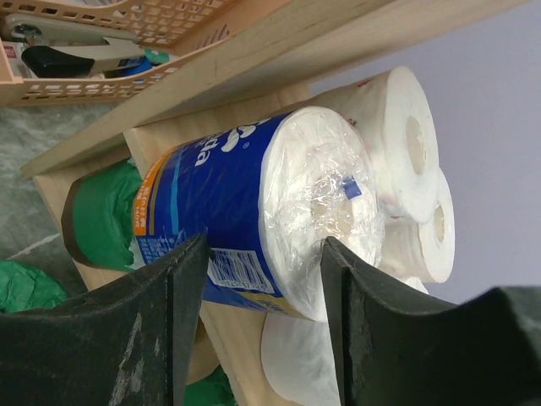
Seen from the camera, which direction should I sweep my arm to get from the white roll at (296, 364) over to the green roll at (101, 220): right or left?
left

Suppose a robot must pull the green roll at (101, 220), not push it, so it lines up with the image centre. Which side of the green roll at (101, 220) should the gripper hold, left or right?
right

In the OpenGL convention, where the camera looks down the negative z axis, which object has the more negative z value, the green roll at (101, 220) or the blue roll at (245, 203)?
the green roll

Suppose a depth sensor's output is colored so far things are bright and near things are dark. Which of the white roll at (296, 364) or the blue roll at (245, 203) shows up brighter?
the white roll

